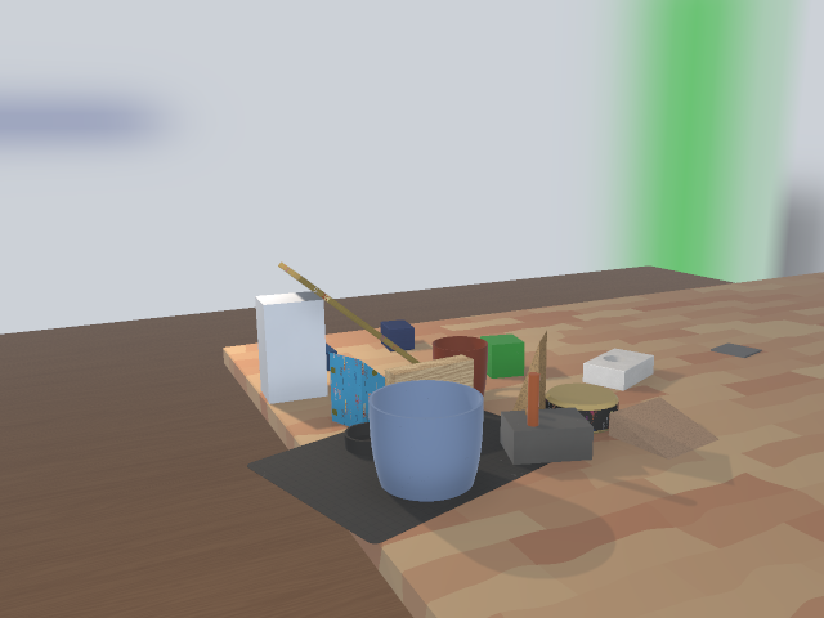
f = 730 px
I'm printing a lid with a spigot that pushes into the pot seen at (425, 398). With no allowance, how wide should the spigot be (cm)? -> 10.6 centimeters
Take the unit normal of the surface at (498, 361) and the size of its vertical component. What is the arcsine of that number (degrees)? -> 0 deg
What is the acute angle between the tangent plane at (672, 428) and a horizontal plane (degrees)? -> 19 deg
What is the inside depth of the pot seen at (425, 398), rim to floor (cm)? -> 8.2 centimeters
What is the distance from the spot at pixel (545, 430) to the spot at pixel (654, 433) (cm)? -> 13.9 centimeters
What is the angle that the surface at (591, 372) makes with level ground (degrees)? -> 89 deg
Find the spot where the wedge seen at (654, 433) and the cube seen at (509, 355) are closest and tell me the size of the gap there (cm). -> 21.8 centimeters
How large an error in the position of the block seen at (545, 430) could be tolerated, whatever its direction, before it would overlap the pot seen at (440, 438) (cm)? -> 4.1 centimeters
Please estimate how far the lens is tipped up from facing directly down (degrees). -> 77 deg
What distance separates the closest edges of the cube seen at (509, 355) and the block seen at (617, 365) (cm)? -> 8.2 centimeters
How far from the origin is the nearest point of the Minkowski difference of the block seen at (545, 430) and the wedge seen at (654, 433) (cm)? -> 4.1 centimeters
